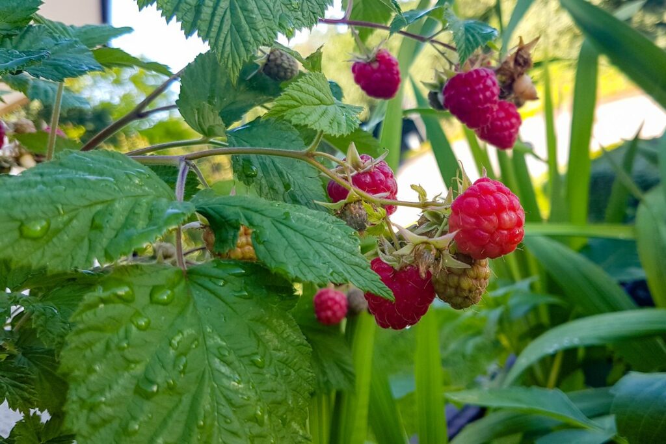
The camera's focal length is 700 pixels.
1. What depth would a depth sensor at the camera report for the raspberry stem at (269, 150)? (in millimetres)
The raspberry stem at (269, 150) sits about 184 millimetres away.
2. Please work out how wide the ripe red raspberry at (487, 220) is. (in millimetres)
It's about 20 millimetres across.
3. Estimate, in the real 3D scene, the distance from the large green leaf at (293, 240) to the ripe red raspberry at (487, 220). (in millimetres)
The distance is about 54 millimetres.
